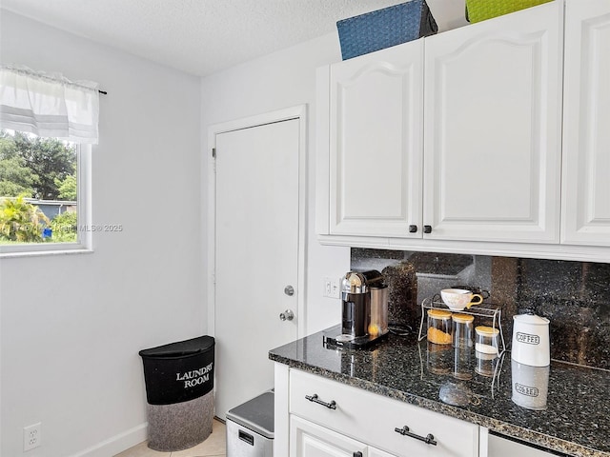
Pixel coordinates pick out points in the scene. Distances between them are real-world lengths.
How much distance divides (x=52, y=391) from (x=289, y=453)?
4.75 ft

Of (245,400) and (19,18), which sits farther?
(245,400)

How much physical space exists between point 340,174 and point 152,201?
1.45 metres

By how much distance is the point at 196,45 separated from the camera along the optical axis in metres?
2.34

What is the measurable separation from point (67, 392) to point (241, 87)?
2144 mm

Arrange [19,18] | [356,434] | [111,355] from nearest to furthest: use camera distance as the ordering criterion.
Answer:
[356,434] < [19,18] < [111,355]

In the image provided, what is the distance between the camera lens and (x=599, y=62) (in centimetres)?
118

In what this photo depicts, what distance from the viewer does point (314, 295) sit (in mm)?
2279

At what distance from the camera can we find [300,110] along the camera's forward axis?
2295 millimetres

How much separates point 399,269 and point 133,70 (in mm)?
2051

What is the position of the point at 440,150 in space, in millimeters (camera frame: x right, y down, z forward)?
(519, -297, 1489)

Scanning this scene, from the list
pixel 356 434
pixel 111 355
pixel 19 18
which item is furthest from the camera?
pixel 111 355

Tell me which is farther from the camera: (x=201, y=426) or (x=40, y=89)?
(x=201, y=426)

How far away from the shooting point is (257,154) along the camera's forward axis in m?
2.53

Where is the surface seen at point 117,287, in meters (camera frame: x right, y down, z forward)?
(-1.17, 0.37, 2.43)

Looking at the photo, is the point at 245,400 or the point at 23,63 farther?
the point at 245,400

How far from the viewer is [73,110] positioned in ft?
7.14

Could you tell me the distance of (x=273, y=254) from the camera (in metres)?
2.47

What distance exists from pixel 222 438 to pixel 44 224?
1742 millimetres

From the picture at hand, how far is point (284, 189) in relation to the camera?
2400 millimetres

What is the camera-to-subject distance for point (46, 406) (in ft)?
6.97

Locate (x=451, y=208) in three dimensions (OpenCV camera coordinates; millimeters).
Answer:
(553, -74, 1473)

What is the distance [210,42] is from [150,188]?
100 cm
